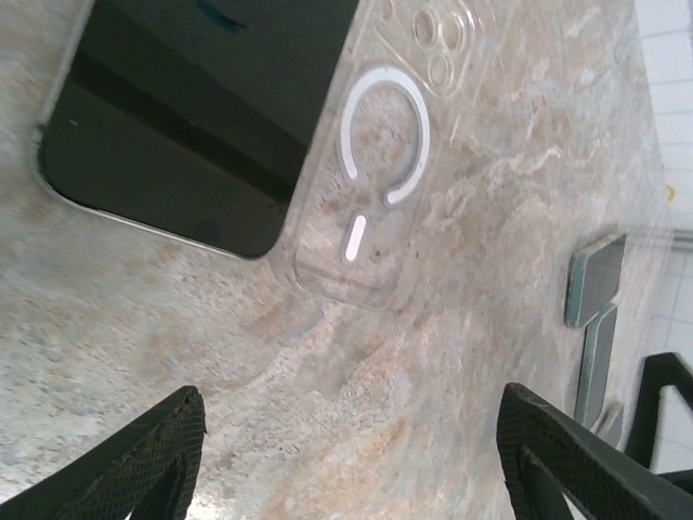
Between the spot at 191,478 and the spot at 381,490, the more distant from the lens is the spot at 381,490.
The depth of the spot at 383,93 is 176 millimetres.
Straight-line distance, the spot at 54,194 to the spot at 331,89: 98 millimetres.
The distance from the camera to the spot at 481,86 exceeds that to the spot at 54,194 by 127 millimetres.
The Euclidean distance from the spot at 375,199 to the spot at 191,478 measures 126 millimetres.
